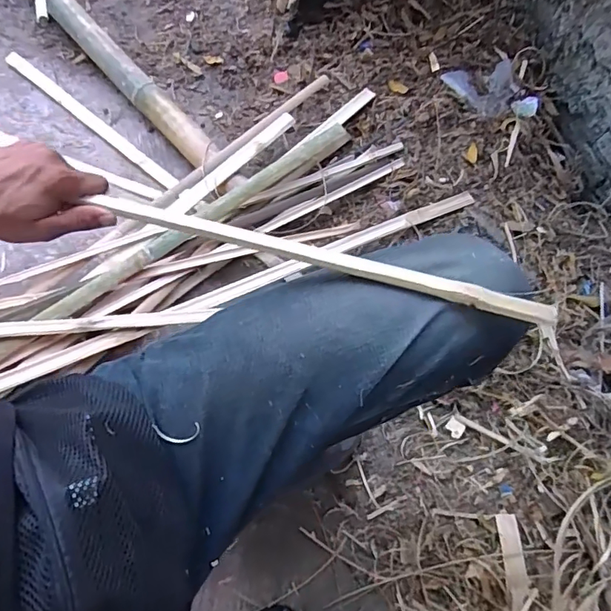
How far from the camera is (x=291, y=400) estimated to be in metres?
0.40

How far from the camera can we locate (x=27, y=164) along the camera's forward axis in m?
0.42

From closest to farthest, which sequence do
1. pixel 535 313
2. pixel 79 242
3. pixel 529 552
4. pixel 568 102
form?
pixel 535 313
pixel 529 552
pixel 79 242
pixel 568 102

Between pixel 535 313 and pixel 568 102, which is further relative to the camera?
pixel 568 102

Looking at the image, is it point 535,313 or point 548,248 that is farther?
point 548,248

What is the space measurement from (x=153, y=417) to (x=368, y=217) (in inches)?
24.19

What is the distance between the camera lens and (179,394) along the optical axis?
0.41 meters

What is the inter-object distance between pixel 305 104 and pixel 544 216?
1.715ft

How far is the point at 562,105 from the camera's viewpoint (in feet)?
3.24

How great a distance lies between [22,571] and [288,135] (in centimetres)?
85.7

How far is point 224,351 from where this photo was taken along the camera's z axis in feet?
1.31

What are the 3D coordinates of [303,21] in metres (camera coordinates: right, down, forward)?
(-0.004, -0.624, 1.030)

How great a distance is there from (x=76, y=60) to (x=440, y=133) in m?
0.81

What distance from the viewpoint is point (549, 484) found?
2.404ft

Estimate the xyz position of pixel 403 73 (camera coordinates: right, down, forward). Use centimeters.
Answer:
(20.5, -48.6, 98.5)

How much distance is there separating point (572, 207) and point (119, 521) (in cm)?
92.4

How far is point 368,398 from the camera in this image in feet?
1.32

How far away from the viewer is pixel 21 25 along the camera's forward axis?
3.623 feet

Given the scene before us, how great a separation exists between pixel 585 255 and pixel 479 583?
1.896 feet

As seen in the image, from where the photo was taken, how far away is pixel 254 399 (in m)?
0.40

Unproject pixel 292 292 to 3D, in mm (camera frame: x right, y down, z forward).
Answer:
(-11, -12, 417)

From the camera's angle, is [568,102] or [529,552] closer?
[529,552]

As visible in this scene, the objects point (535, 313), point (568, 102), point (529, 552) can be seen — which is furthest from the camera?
point (568, 102)
